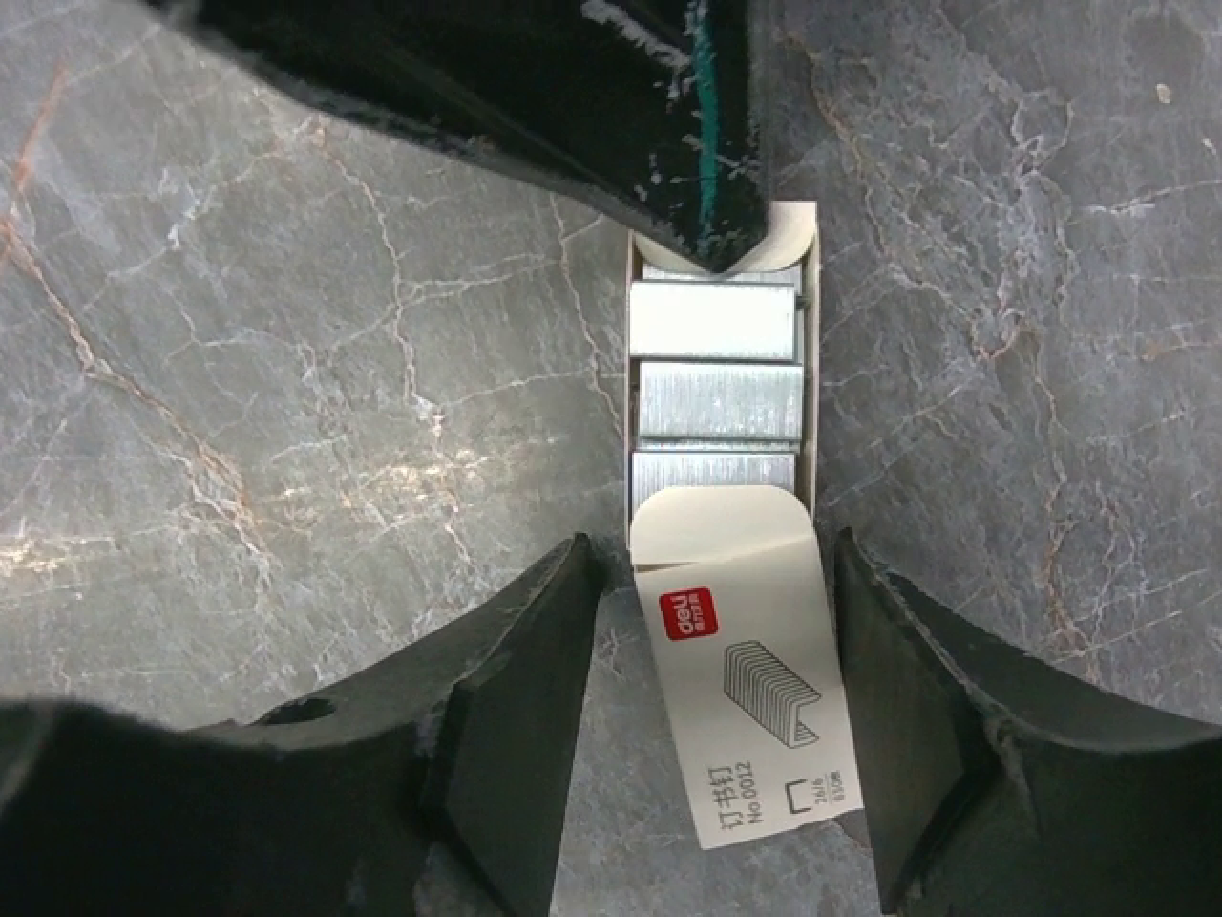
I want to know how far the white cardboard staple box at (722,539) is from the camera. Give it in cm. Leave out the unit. 13.0
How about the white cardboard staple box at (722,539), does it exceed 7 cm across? no
